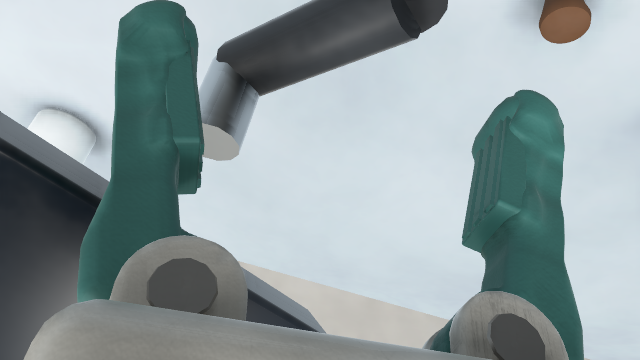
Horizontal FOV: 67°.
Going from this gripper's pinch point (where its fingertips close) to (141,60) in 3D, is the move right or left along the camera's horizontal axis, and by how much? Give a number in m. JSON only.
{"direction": "left", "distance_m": 0.042}

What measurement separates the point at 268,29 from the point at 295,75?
0.01m

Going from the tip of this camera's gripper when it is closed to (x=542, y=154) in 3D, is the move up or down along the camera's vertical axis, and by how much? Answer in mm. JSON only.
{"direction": "down", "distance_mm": 19}

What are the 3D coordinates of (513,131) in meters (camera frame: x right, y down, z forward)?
(0.044, -0.011, 0.109)

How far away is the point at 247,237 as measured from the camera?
0.94m

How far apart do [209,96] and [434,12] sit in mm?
67

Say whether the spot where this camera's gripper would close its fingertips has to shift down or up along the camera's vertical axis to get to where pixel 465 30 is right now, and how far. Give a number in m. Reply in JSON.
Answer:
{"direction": "up", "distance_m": 0.114}

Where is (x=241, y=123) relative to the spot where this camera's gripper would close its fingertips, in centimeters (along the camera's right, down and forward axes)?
(-3.0, 0.8, 2.1)

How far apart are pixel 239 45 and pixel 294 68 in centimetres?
2.0

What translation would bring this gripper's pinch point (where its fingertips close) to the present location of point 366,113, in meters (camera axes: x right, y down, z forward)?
(0.048, -0.054, 0.448)

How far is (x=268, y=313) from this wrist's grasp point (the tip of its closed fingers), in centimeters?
7.0

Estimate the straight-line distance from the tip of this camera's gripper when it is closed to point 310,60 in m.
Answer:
0.02

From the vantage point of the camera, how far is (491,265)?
9.5 cm

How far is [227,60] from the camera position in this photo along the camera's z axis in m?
0.15

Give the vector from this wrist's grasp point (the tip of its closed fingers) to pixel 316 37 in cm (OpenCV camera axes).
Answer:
(-0.8, -1.4, 0.8)

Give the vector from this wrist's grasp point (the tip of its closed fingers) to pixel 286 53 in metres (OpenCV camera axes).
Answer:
(-0.016, -0.011, 0.015)

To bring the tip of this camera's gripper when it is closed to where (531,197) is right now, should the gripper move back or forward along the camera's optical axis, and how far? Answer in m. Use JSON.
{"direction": "back", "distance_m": 0.024}

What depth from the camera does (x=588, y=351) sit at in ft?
3.58

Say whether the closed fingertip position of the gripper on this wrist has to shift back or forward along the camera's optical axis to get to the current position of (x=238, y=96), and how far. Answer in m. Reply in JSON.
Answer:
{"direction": "forward", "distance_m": 0.022}

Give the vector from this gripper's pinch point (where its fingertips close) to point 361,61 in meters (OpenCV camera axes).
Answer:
(0.037, -0.100, 0.382)
